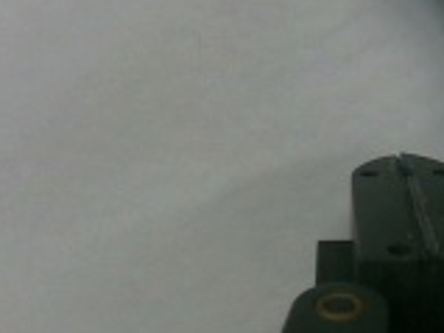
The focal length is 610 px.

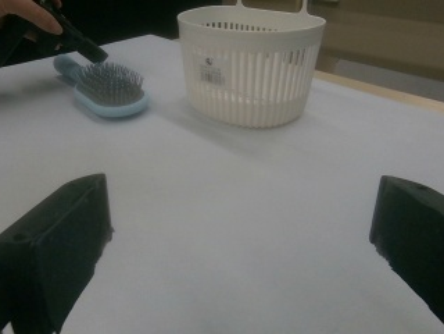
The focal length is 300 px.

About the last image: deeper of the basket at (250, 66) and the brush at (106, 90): The brush.
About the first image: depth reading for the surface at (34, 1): 5.1 inches.
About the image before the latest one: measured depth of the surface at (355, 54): 4.3 inches.
